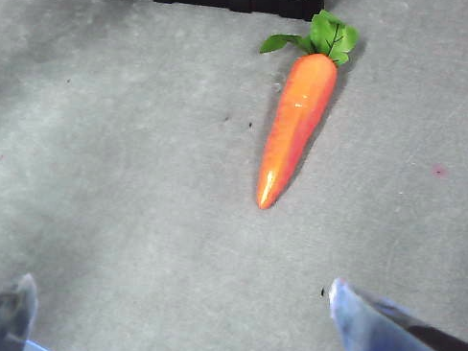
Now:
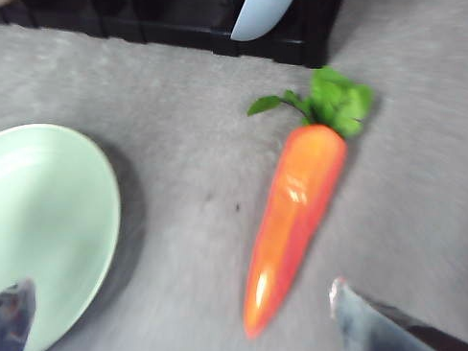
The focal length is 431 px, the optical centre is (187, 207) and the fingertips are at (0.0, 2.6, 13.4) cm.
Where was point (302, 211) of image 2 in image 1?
[303, 116]
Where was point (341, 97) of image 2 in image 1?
[335, 36]
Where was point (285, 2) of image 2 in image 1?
out of view
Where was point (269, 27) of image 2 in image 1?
out of view
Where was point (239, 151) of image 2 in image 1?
[251, 83]
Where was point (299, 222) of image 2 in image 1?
[301, 123]
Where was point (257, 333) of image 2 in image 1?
[267, 208]
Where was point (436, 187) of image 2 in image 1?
[404, 104]
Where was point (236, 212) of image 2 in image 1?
[249, 128]
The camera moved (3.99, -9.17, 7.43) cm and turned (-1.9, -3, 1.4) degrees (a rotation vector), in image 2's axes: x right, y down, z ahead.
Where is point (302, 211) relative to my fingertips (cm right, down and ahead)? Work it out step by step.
Same point in image 1: (303, 116)
Lens distortion: small
Without the rotation = (303, 116) rotated by (1.9, 3, -1.4) degrees = (326, 96)
Disparity in y = 96 − 211 = -115 px
Pixels from centre = 96 − 207 = -111 px
Depth = (focal length × move down − pixels from centre × move ahead) / disparity = (431 × (-9.17) − (-111) × 7.43) / (-115) = (-3952.27 − (-824.73)) / (-115) = -3127.54 / (-115) = 27.2 cm
Right of the camera = (x − centre x) × depth / focal length = (302 − 187) × 27.2 / 431 = 7.3 cm
Down from the camera = (y − centre y) × depth / focal length = (211 − 207) × 27.2 / 431 = 0.3 cm
Offset = (right, down, depth) − fingertips = (7.3, 0.3, 27.2) − (0.0, 2.6, 13.4) = (7.3, -2.3, 13.8) cm
Would closing now pinch that exact spot? no
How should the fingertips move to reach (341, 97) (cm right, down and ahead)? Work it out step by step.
Same point in image 1: (335, 36)
Lens distortion: small
Without the rotation = (335, 36) rotated by (1.9, 3, -1.4) degrees = (358, 12)
Disparity in y = 12 − 97 = -85 px
Pixels from centre = 12 − 207 = -195 px
Depth = (focal length × move down − pixels from centre × move ahead) / disparity = (431 × (-9.17) − (-195) × 7.43) / (-85) = (-3952.27 − (-1448.85)) / (-85) = -2503.42 / (-85) = 29.5 cm
Right of the camera = (x − centre x) × depth / focal length = (341 − 187) × 29.5 / 431 = 10.5 cm
Down from the camera = (y − centre y) × depth / focal length = (97 − 207) × 29.5 / 431 = -7.5 cm
Offset = (right, down, depth) − fingertips = (10.5, -7.5, 29.5) − (0.0, 2.6, 13.4) = (10.5, -10.1, 16.1) cm
Would closing now pinch that exact spot? no
